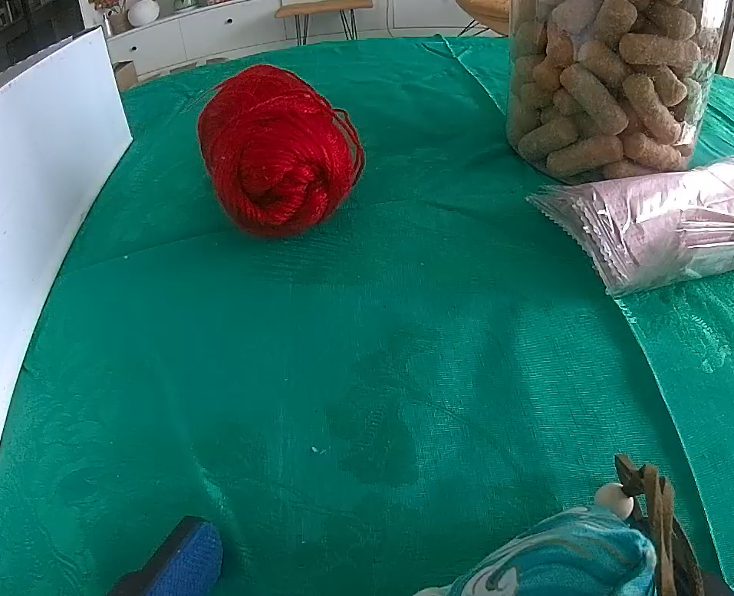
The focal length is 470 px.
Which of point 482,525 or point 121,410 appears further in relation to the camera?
point 121,410

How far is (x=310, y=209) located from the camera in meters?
0.178

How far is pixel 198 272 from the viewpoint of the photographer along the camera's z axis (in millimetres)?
189

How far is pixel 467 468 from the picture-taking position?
0.379 ft

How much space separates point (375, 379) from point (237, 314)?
0.196 feet

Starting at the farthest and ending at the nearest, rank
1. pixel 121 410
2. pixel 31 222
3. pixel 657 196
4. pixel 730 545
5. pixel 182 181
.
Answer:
pixel 182 181 → pixel 31 222 → pixel 657 196 → pixel 121 410 → pixel 730 545

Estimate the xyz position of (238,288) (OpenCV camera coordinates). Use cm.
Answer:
(-4.9, -0.5, 17.8)

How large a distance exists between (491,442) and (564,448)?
0.021 m

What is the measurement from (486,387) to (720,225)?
0.383ft

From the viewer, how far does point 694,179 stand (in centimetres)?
17.4

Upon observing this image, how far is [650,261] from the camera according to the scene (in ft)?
0.487

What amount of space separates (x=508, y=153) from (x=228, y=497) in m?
0.216

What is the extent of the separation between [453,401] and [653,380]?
66mm

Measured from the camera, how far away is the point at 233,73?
0.419 m

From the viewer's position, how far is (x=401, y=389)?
0.136 m

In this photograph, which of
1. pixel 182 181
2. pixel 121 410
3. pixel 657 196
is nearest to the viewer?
pixel 121 410

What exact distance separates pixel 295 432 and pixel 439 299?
2.65 inches

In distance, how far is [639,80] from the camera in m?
0.167

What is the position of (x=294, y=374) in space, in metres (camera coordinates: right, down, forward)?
(-0.023, 0.023, 0.145)

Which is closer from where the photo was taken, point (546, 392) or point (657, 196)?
point (546, 392)

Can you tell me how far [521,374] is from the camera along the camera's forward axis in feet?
0.445

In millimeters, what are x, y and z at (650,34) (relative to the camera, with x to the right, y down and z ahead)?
(114, -121, 154)

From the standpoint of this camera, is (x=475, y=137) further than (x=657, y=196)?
Yes
